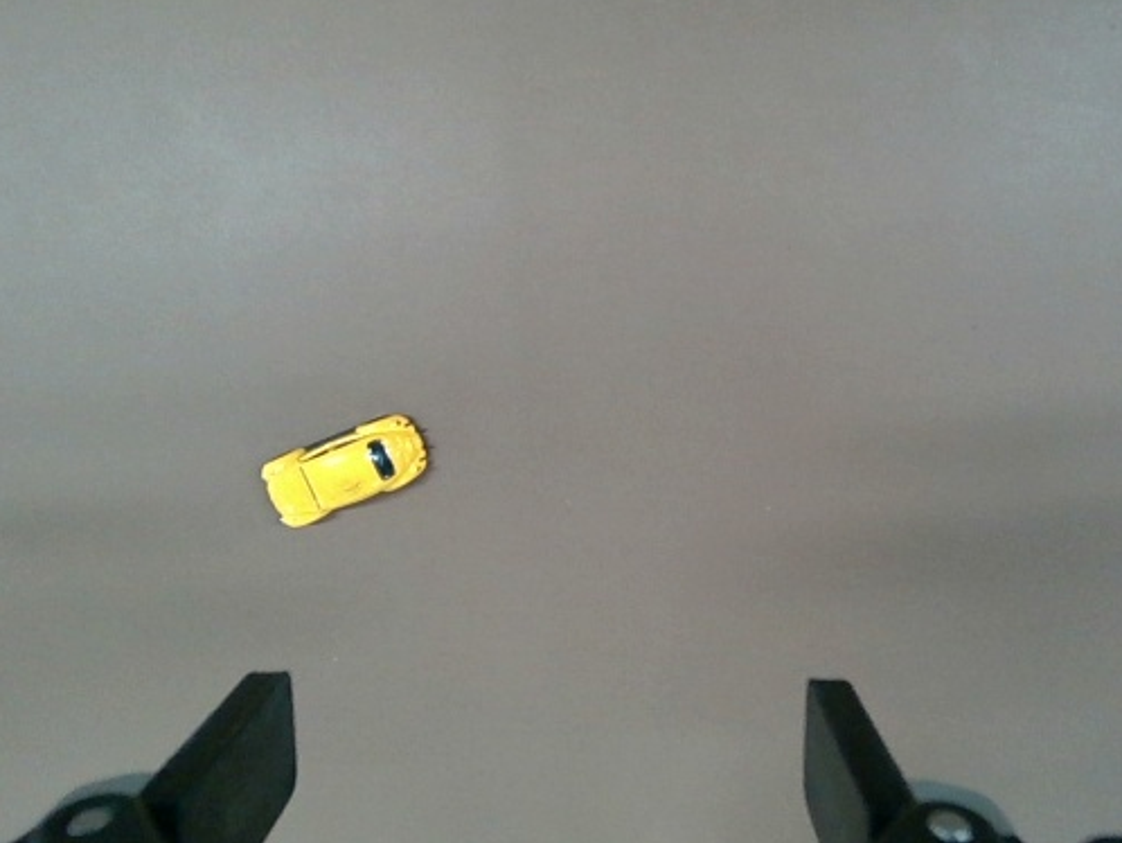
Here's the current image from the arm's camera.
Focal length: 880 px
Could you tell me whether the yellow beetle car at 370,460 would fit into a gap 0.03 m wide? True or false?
false
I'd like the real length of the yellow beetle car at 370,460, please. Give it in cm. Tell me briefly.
The actual length of the yellow beetle car at 370,460 is close to 10.4 cm.
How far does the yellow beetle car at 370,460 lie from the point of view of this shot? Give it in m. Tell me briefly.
The yellow beetle car at 370,460 appears at a camera distance of 0.542 m.
